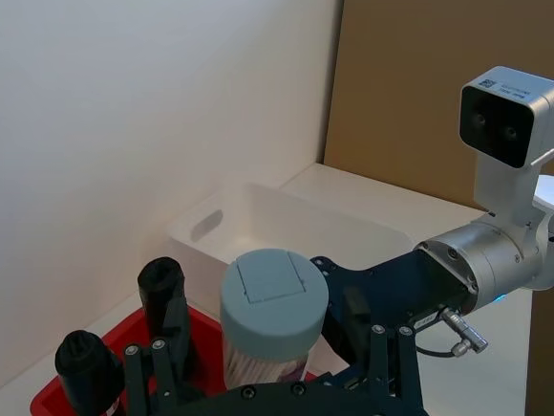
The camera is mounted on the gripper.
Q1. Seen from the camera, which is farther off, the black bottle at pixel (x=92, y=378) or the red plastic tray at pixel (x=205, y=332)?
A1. the red plastic tray

